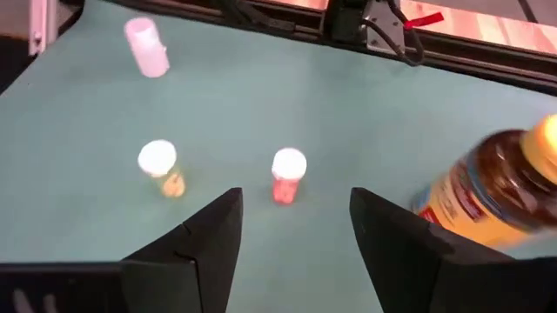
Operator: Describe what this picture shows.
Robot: A black two-fingered gripper is open above a grey-green tabletop with a few small vials on it, a brown jar with a yellow lid at the right, and dark rails and cables at the top.
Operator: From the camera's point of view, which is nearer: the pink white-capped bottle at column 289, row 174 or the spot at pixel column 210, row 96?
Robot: the pink white-capped bottle at column 289, row 174
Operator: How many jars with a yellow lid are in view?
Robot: There is one jar with a yellow lid.
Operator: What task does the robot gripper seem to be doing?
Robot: It seems to be reaching down to pick up a small vial from the table.
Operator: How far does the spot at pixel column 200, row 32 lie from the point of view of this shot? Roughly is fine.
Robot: approx. 39cm
